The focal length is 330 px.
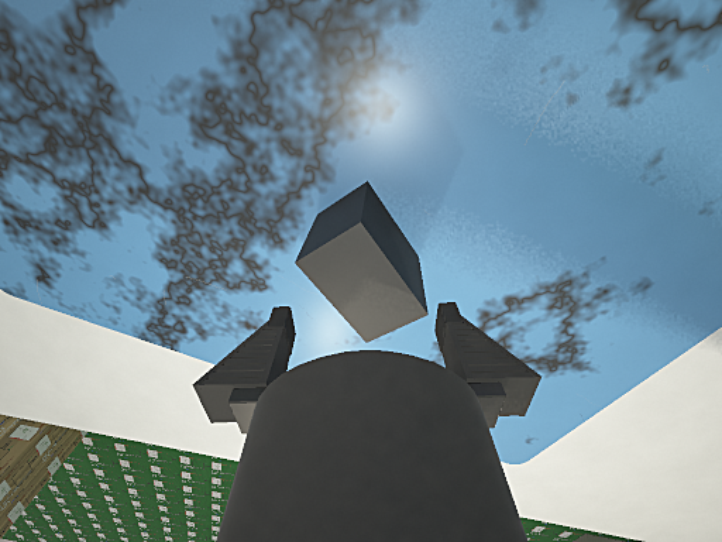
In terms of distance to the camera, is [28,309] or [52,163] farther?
[28,309]

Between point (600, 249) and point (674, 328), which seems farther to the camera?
point (674, 328)

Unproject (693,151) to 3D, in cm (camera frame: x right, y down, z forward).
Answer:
(19.2, -6.9, 19.0)

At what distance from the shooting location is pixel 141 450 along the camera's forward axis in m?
2.093

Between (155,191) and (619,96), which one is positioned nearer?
(619,96)

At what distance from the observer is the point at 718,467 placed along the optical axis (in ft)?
1.147

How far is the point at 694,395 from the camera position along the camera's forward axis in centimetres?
29.5

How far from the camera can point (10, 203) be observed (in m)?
0.238

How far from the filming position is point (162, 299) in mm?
277

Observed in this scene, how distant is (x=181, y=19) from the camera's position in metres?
0.173

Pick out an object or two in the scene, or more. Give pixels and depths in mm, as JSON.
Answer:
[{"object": "block", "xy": [364, 264], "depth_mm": 168}]

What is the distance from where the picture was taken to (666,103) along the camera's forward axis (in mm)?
178

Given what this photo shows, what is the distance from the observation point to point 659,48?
166 mm

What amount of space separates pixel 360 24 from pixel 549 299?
0.223 meters

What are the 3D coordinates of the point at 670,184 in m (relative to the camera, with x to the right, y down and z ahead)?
(0.188, -0.053, 0.200)

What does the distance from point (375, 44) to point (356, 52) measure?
0.011 meters

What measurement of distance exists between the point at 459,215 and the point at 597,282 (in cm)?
11.8

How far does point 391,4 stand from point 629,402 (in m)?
0.375
